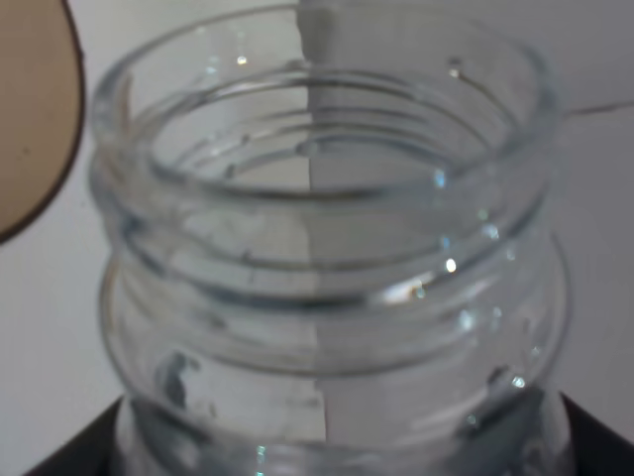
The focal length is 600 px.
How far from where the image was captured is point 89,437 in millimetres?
91

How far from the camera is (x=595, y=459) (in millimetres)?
87

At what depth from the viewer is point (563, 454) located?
0.10 meters

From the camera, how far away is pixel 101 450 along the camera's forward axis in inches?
3.66
